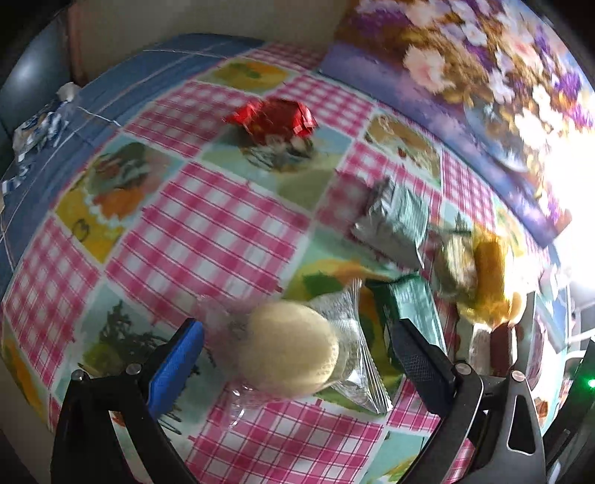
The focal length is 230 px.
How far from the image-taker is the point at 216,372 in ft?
0.406

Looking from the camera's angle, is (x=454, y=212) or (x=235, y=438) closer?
(x=235, y=438)

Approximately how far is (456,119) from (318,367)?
382mm

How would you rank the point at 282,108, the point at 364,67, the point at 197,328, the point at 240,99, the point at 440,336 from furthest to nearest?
the point at 364,67 → the point at 240,99 → the point at 282,108 → the point at 440,336 → the point at 197,328

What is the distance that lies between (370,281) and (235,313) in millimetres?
92

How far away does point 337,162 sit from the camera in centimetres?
20.5

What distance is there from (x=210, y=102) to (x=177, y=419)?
0.304 metres

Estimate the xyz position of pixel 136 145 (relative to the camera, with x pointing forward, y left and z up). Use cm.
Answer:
(17.0, 16.3, 11.2)

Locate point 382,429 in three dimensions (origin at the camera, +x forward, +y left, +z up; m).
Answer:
(0.126, -0.065, -0.131)

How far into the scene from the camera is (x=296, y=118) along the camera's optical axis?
0.162 meters

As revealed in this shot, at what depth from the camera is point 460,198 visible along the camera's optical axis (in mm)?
234

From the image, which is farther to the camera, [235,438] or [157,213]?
[157,213]

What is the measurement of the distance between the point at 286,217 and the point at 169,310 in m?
0.108

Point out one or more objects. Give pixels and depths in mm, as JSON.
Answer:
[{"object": "red candy", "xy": [275, 119], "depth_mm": 168}, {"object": "yellow pack", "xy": [487, 276], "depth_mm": 164}]

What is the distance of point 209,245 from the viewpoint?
6.00 inches

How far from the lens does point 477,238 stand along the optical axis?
187mm

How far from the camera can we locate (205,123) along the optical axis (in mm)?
195

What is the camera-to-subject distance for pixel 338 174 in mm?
200
